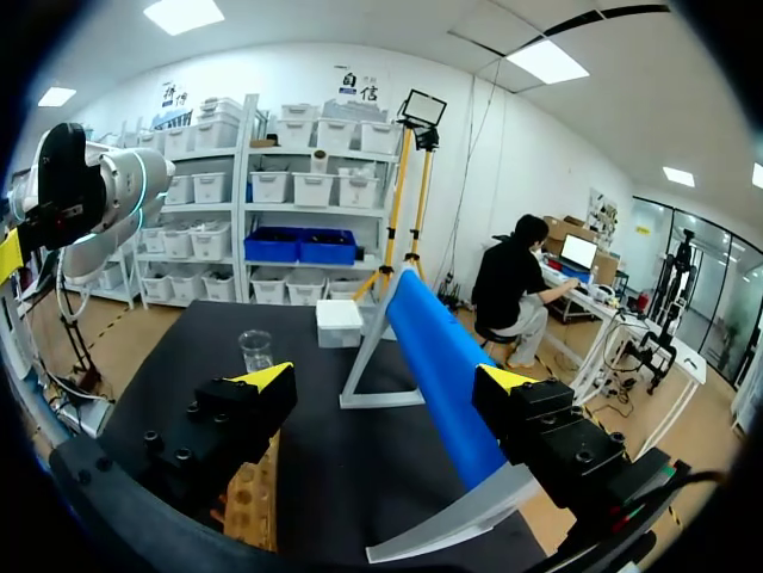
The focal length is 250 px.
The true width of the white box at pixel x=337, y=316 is 10 cm.
